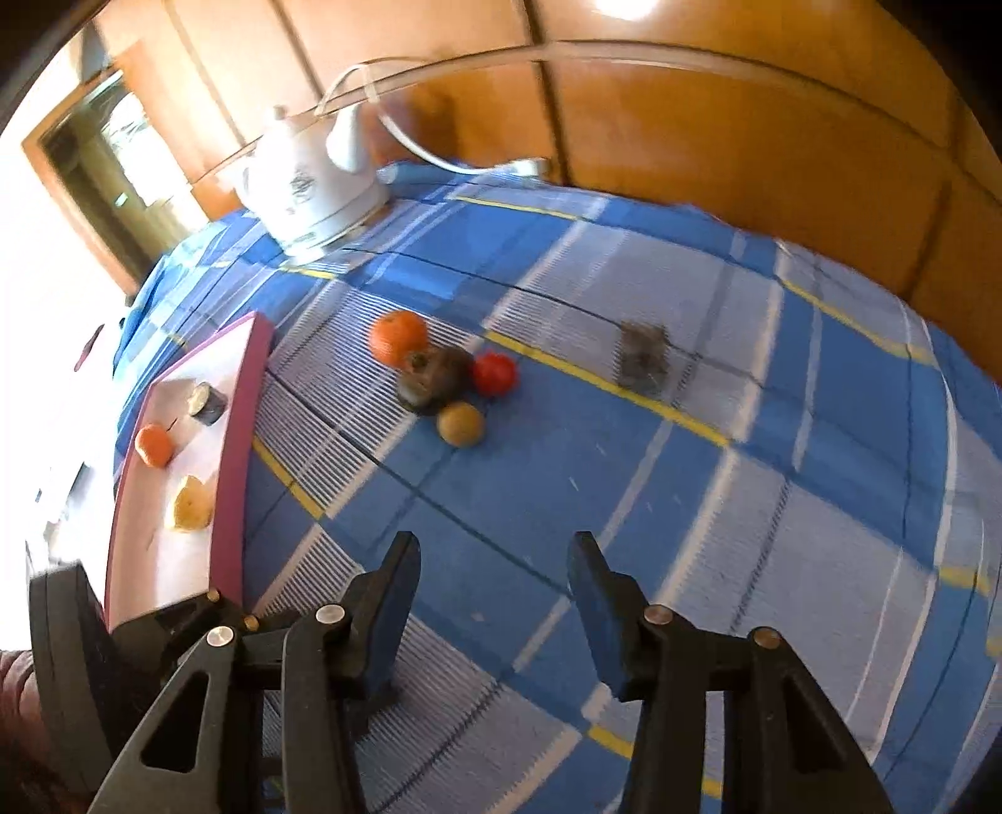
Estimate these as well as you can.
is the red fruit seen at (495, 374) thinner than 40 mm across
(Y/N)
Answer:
Y.
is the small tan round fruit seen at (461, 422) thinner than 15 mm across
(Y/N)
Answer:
N.
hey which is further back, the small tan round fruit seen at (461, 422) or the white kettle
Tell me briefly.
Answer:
the white kettle
